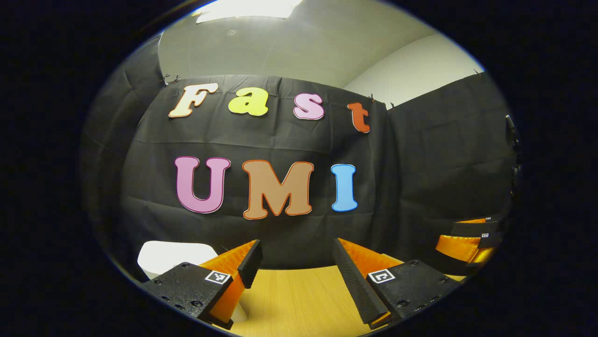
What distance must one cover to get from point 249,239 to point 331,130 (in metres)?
0.75

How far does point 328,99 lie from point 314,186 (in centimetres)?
60.6

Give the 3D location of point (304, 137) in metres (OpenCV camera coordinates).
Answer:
(0.029, -0.189, 0.735)

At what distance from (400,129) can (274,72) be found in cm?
181.6

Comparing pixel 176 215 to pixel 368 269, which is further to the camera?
pixel 176 215

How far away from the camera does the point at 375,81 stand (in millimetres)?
1118

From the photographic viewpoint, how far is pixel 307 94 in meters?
0.80

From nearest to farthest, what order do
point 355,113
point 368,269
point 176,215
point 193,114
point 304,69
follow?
point 368,269 → point 176,215 → point 193,114 → point 355,113 → point 304,69

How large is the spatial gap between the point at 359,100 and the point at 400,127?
0.34 metres

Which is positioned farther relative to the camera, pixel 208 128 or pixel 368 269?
pixel 208 128

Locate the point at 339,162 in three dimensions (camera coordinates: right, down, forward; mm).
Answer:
(207, -46, 737)

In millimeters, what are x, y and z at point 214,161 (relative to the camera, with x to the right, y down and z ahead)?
(-392, -47, 606)

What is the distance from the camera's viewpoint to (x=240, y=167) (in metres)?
0.64

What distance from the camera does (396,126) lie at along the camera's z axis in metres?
0.69

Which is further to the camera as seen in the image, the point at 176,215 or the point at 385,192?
the point at 385,192

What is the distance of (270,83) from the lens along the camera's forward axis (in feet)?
2.53

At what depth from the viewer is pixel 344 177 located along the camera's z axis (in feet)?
2.36

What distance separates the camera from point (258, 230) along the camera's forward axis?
0.62 metres

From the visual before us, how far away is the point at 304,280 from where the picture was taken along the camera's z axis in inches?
18.87

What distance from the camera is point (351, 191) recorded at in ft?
2.34

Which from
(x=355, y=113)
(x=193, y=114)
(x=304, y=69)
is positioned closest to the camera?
(x=193, y=114)

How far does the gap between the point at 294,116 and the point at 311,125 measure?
0.11 meters

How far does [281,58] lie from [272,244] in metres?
2.14
